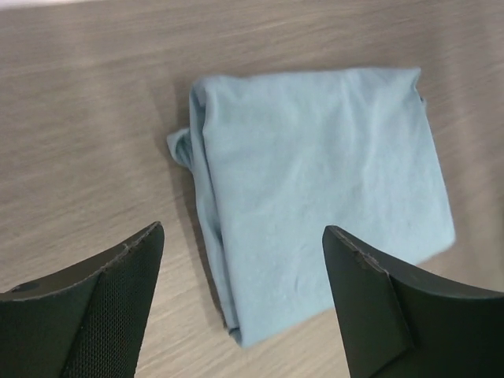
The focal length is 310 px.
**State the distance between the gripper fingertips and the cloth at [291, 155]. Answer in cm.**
~11.8 cm

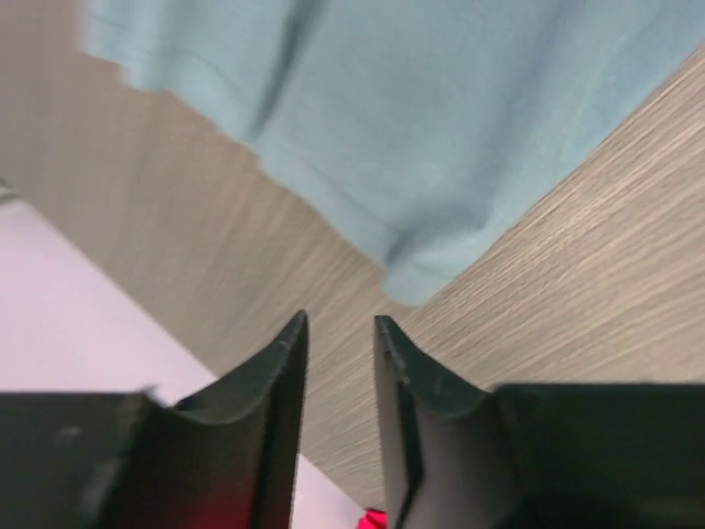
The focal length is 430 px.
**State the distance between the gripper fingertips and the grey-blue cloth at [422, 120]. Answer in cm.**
~10.2 cm

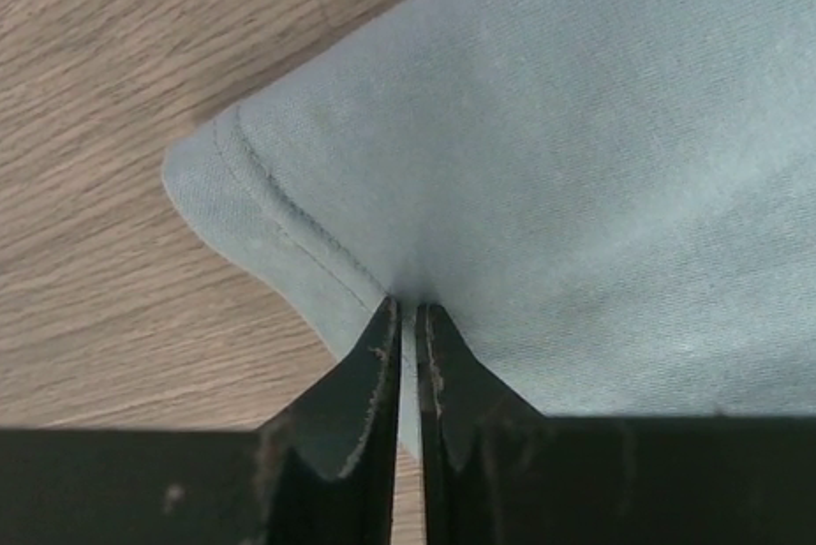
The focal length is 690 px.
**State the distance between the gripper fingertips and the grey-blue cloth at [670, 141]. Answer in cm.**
~6.3 cm

